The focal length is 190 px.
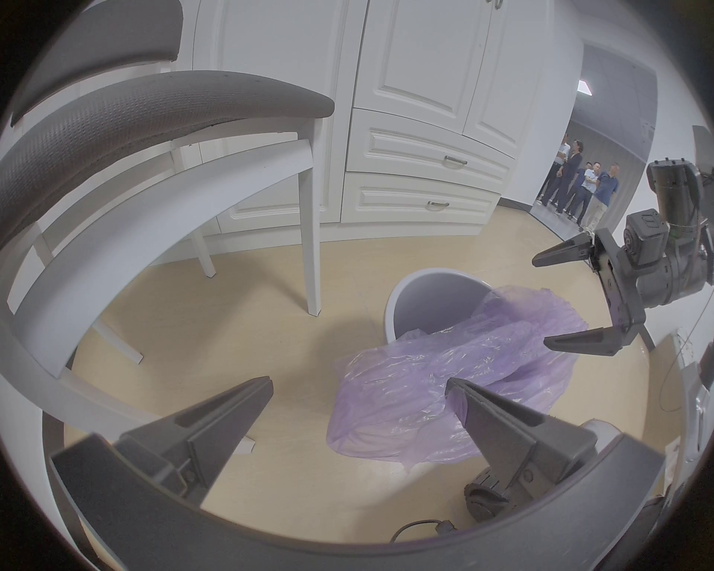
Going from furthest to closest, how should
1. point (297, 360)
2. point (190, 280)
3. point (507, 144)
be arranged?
point (507, 144)
point (190, 280)
point (297, 360)

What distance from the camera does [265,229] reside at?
59.2cm

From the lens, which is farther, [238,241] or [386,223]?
[386,223]

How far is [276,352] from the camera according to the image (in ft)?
1.321

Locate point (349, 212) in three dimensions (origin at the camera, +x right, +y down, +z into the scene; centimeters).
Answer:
(-2.5, -25.5, 63.6)

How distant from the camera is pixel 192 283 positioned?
49.2cm

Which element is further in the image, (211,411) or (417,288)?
(417,288)

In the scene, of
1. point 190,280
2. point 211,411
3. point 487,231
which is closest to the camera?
point 211,411

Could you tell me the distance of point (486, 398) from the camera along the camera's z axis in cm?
6.5

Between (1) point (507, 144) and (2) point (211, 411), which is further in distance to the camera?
(1) point (507, 144)

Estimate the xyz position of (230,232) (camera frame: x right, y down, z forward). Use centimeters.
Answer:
(-41.0, -17.4, 54.4)

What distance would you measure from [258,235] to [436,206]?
68.2cm

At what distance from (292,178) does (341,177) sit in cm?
14.6

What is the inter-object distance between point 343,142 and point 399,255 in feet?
1.400

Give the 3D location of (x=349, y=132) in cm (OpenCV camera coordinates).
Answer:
(-2.1, -42.5, 44.4)

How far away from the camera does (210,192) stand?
0.107 meters

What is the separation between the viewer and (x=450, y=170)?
0.601 metres

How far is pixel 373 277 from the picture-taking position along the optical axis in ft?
1.999

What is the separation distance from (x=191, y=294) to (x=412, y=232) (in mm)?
846

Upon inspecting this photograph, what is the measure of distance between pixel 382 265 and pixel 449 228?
443mm

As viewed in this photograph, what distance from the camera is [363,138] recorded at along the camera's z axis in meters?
0.462

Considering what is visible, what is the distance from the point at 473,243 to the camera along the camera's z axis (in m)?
0.880

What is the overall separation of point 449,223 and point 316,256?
28.59 inches
